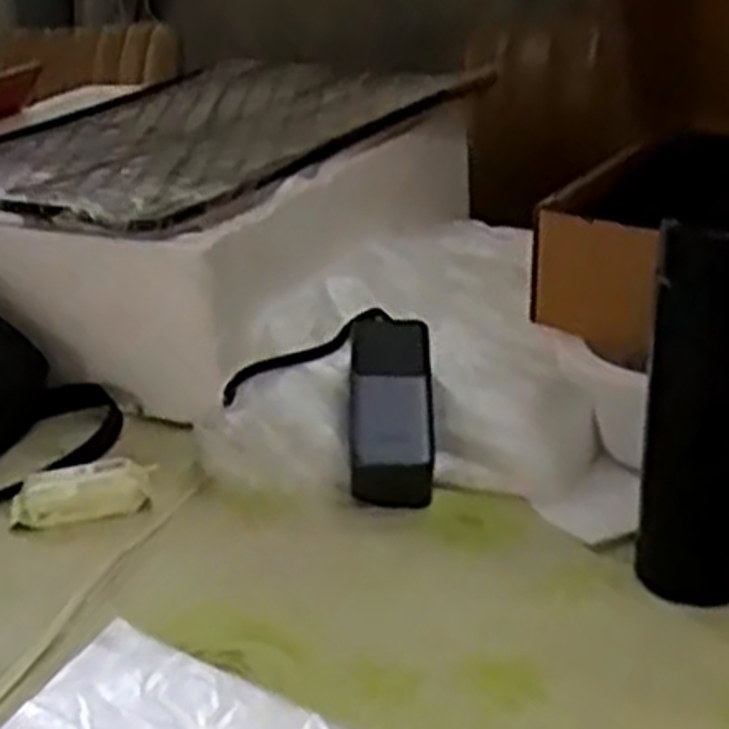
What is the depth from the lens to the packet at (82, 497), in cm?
82.2
